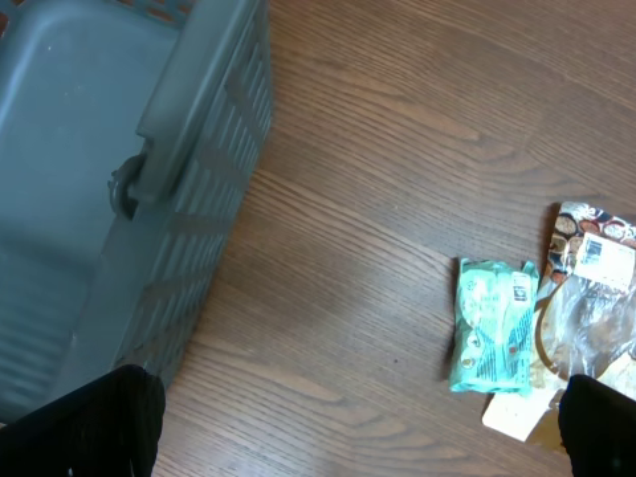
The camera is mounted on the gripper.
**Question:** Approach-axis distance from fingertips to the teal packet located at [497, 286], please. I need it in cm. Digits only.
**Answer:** 26.1

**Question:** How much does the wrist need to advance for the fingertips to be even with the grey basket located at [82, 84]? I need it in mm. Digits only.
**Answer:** 332

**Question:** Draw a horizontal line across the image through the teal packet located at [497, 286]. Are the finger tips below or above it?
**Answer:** below

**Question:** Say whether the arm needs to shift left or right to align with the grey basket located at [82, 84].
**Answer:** left

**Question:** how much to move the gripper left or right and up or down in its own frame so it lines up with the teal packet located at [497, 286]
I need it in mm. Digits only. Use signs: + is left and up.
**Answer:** [-128, -137]

